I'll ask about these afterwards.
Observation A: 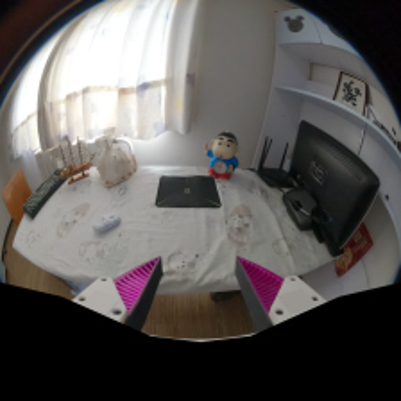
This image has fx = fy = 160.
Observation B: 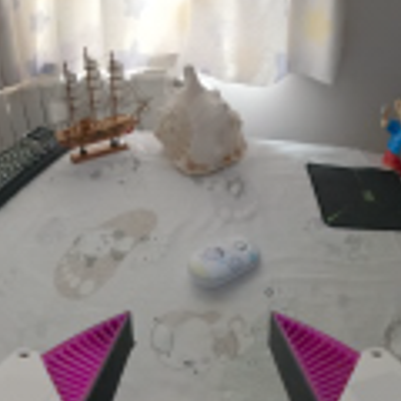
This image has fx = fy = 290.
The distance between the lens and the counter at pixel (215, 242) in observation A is 47.8 cm.
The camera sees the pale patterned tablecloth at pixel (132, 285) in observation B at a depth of 35.8 cm.
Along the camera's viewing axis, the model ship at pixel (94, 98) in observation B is 53.4 cm out.
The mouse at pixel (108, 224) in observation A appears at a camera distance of 44.1 cm.
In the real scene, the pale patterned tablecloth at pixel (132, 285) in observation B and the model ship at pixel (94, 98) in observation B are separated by 37.9 cm, point to point.
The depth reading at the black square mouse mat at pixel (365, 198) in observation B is 51.6 cm.
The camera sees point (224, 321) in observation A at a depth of 88.1 cm.
